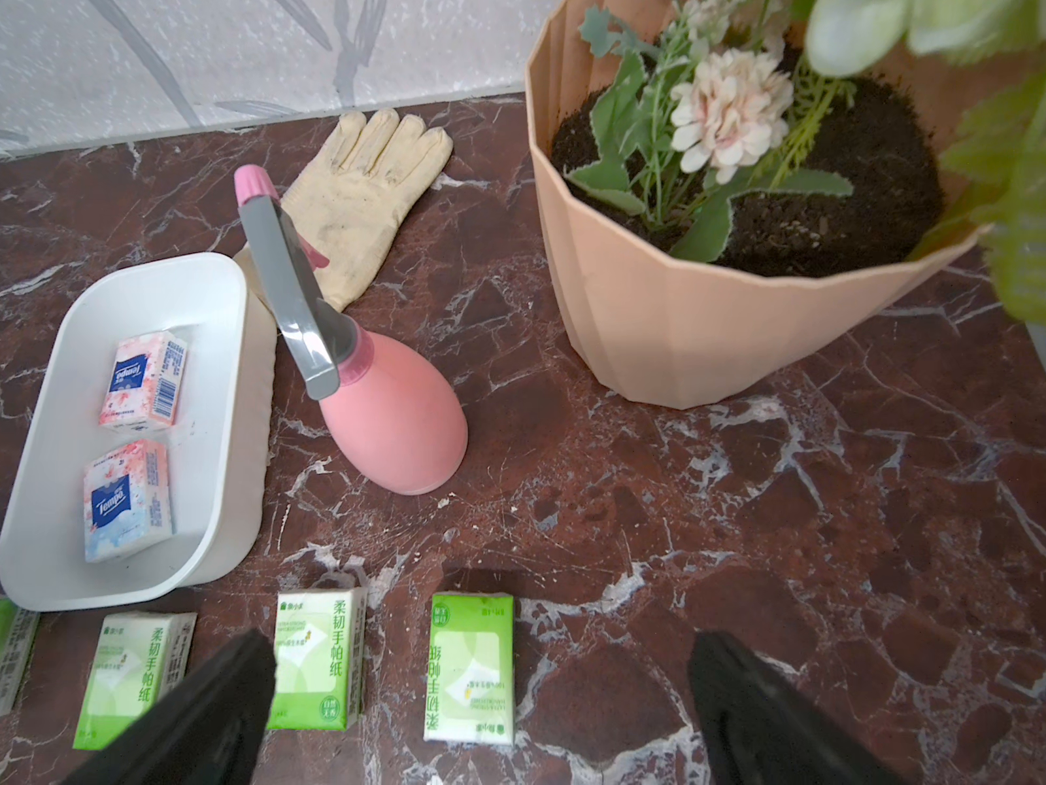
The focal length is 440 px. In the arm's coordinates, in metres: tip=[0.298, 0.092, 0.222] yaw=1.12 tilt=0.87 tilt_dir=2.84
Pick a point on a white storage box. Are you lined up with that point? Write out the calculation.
White storage box: pixel (37, 544)
Spot straight below the gripper: (540, 610)
Gap right in the picture ~ -0.353 m
Gap up in the picture ~ 0.037 m
Picture right, in the arm's axes = (cos(yaw), sin(yaw)) = (cos(1.12), sin(1.12)) = (0.436, 0.900)
Picture up, in the arm's axes = (-sin(yaw), cos(yaw)) = (-0.900, 0.436)
Move = gap right * picture right + gap up * picture up = -0.353 * (0.436, 0.900) + 0.037 * (-0.900, 0.436) = (-0.187, -0.302) m
New position = tip + move = (0.298, 0.092) + (-0.187, -0.302) = (0.111, -0.210) m
Length of the move = sqrt((-0.187)**2 + (-0.302)**2) = 0.355 m
Lined up (within 0.02 m)? 0.355 >= 0.02, so no
